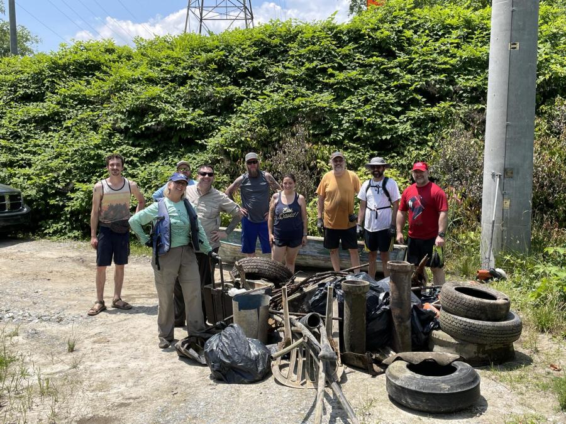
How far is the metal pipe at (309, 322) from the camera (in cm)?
490.6
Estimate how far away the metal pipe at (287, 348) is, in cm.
455.1
